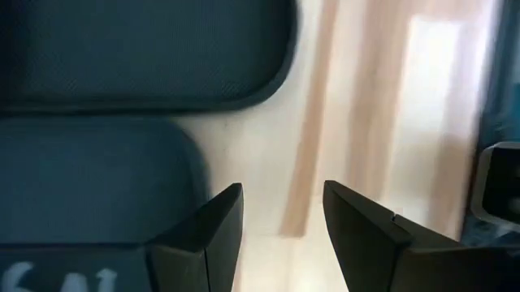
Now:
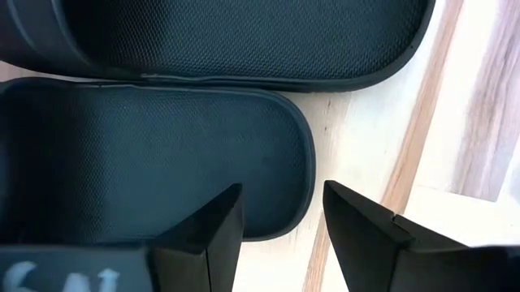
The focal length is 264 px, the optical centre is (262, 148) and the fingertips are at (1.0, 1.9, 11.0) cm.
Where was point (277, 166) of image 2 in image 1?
[171, 193]
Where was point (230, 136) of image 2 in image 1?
[119, 163]
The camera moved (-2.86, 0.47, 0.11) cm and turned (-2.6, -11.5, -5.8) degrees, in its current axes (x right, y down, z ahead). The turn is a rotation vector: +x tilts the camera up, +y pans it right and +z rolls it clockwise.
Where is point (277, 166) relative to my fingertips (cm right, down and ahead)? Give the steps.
In image 1: (171, 193)
Lens distortion: small
With the camera's turn undone = (171, 193) rotated by (2.6, 11.5, 5.8) degrees = (224, 173)
Parallax in x = 224 − 277 = -53 px
Pixels from centre = 224 − 262 = -38 px
Depth = (focal length × move right − pixels from centre × move ahead) / parallax = (264 × (-2.86) − (-38) × 0.11) / (-53) = (-755.04 − (-4.18)) / (-53) = -750.86 / (-53) = 14.2 cm
Right of the camera = (x − centre x) × depth / focal length = (277 − 262) × 14.2 / 264 = 0.8 cm
Down from the camera = (y − centre y) × depth / focal length = (166 − 148) × 14.2 / 264 = 1.0 cm
Offset = (right, down, depth) − fingertips = (0.8, 1.0, 14.2) − (1.0, 1.9, 11.0) = (-0.2, -0.9, 3.2) cm
Would the fingertips close on that exact spot? no
